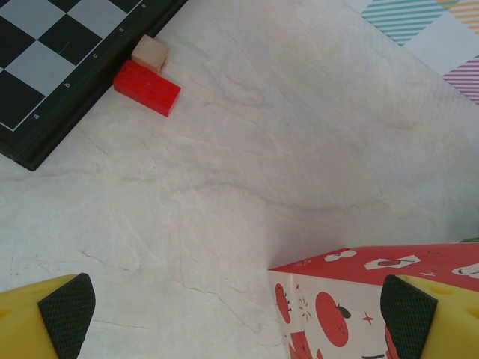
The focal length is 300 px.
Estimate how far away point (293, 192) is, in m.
0.358
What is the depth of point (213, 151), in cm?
33.8
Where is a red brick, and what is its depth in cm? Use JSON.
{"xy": [147, 87], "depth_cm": 31.1}
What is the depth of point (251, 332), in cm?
30.6
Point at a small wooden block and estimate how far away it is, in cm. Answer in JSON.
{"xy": [150, 52], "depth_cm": 30.9}
